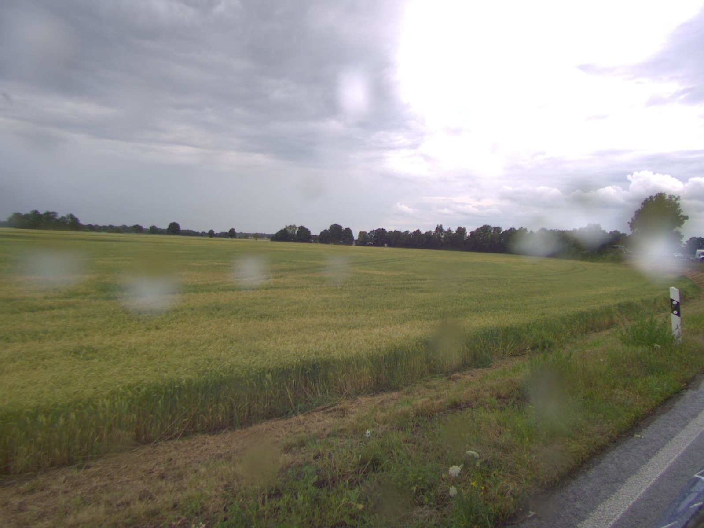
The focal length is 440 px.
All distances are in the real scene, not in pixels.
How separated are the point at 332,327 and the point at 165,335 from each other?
12.7 feet

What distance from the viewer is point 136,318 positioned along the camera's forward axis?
36.4 feet

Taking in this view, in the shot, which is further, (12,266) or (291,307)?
(12,266)

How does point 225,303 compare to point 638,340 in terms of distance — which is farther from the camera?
point 225,303

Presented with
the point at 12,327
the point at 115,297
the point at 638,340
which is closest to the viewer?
the point at 638,340

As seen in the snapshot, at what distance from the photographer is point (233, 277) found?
82.7ft

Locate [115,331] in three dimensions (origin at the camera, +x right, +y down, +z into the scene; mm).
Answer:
(-5062, 1388, 9458)

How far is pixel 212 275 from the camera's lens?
2664 cm

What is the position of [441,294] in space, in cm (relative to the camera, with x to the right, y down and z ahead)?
(400, 131, 1939)

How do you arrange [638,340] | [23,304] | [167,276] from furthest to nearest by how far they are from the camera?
1. [167,276]
2. [23,304]
3. [638,340]

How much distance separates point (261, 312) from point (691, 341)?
9.75 metres

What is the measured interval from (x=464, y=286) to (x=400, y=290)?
633 cm

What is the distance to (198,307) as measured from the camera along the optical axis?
13405mm

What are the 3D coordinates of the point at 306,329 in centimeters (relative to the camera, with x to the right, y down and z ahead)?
(-108, 149, 1035)

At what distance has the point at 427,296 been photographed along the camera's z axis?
18.3 metres

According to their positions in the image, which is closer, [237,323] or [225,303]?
[237,323]

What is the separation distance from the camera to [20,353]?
24.2 feet

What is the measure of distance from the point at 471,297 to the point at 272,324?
1118 centimetres

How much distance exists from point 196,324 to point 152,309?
2176 mm

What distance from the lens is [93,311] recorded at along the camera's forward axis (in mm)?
12164

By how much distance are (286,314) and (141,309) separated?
13.6 ft

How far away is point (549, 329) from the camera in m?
11.6

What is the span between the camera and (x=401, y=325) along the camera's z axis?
36.7 feet
